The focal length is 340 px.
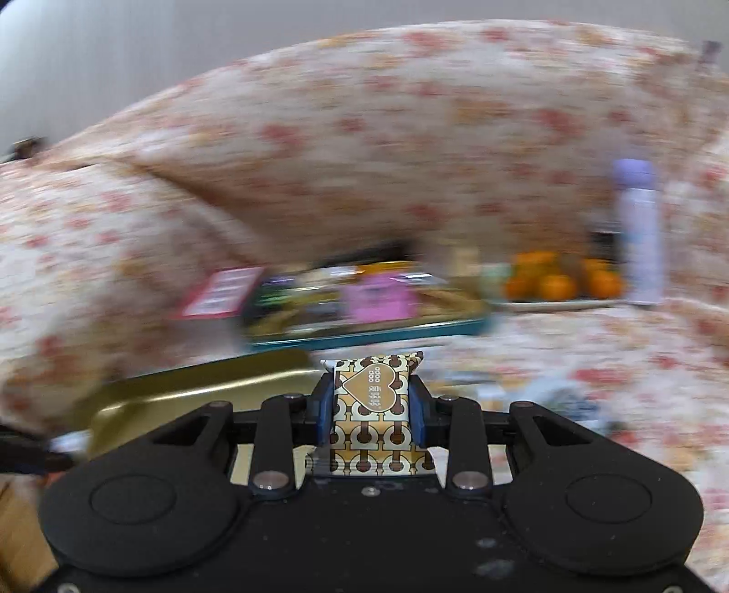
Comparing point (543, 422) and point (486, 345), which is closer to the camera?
point (543, 422)

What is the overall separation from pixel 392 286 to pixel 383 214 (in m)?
0.141

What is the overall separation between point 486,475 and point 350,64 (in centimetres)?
48.0

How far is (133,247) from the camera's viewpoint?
375 millimetres

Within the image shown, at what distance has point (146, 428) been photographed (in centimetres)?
29.5

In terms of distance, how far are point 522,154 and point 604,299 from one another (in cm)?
22.2

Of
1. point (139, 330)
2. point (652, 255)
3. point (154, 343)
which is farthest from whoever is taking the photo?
point (154, 343)

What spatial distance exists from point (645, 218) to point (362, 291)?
384mm

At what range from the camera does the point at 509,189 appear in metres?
0.437

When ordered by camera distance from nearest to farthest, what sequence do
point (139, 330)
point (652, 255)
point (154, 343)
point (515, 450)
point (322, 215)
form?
point (515, 450) → point (652, 255) → point (139, 330) → point (154, 343) → point (322, 215)

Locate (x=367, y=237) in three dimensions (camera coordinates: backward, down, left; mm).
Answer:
(-535, -99, 10)

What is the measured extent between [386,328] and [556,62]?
1.390ft

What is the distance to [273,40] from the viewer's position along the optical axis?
15.61 inches

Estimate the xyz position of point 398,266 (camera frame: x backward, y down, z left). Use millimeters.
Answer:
(-469, -47, -35)

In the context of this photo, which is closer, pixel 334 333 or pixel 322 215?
pixel 334 333

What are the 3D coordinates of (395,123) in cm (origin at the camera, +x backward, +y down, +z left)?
(-40.5, -23.1, -2.9)

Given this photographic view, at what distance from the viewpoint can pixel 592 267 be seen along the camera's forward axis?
0.391 m

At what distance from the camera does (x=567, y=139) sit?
37.0cm

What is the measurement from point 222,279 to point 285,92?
0.287 m

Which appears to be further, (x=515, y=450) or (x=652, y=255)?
(x=652, y=255)

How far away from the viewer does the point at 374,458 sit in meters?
0.110

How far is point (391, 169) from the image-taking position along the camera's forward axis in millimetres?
444

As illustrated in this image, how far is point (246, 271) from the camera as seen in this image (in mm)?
488
